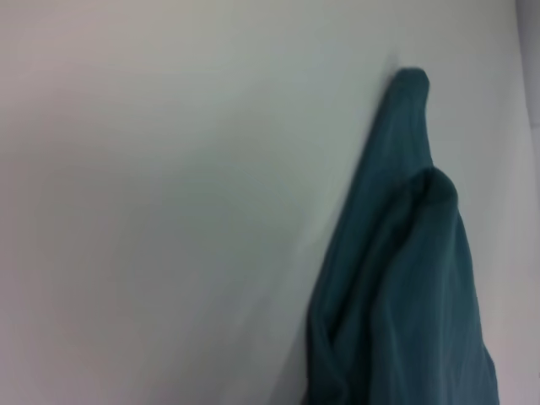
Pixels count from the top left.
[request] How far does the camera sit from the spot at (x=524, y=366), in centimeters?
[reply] 71.9cm
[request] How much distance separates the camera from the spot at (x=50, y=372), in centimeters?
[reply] 10.1cm
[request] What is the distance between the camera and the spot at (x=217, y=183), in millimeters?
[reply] 147mm
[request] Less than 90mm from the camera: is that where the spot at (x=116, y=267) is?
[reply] No
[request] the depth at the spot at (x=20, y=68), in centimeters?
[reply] 9.8cm
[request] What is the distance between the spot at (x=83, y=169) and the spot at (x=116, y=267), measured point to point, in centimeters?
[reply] 2.3cm
